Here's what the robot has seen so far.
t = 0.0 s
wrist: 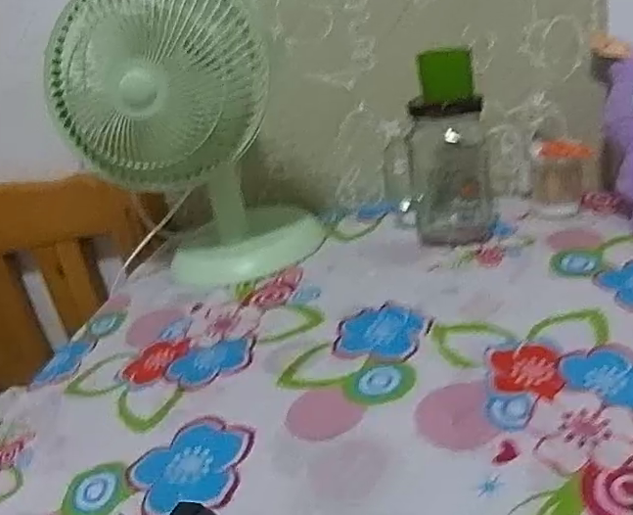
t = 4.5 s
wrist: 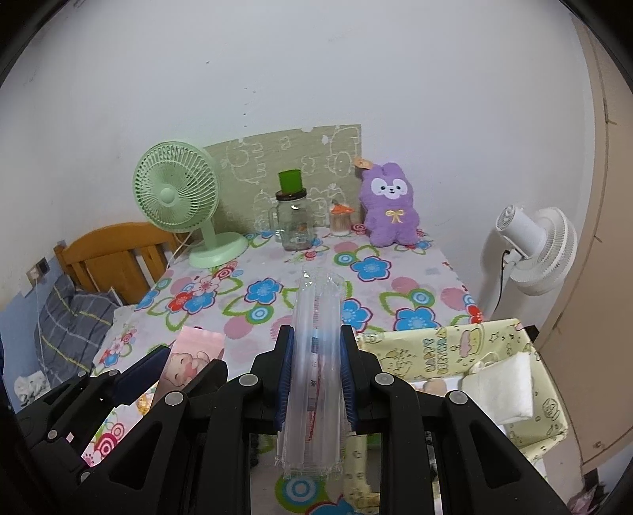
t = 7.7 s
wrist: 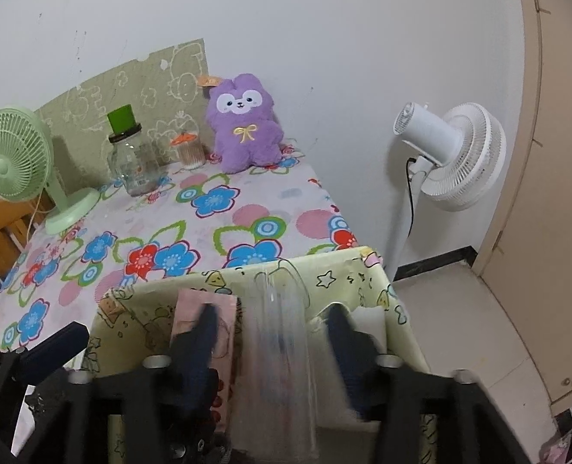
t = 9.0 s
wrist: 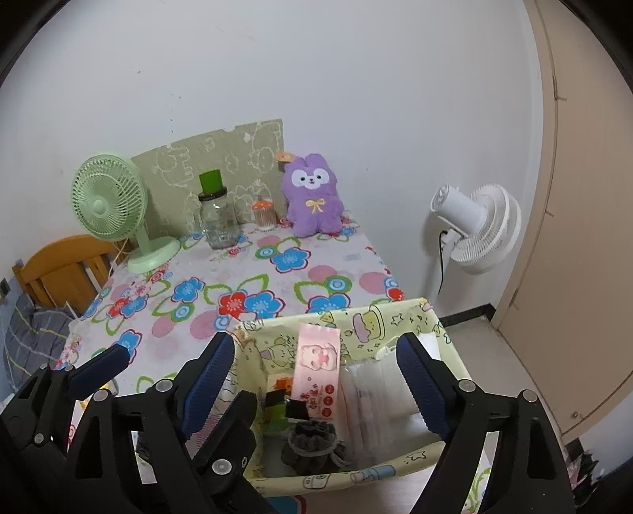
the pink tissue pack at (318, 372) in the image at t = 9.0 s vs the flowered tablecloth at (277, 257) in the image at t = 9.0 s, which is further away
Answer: The flowered tablecloth
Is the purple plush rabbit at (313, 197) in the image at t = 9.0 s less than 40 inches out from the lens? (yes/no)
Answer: Yes
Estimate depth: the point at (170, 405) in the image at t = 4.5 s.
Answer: 2.4 inches
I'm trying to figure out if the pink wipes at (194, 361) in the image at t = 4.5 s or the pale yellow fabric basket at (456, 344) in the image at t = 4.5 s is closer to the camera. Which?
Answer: The pink wipes
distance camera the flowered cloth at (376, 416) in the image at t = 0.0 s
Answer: 14.4 inches
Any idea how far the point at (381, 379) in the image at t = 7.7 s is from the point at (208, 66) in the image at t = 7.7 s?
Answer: 24.6 inches
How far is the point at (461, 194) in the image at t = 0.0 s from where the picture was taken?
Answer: 21.8 inches
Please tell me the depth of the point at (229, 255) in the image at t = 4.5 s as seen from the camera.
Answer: 23.4 inches
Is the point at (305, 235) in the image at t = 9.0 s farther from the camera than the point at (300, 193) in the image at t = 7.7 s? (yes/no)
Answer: Yes
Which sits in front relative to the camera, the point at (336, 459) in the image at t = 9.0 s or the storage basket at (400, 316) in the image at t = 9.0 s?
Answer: The point at (336, 459) in the image at t = 9.0 s
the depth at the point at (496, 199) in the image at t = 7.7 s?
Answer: 35.2 inches
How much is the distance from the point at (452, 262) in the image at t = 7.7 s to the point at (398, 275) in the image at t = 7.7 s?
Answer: 13.3 inches
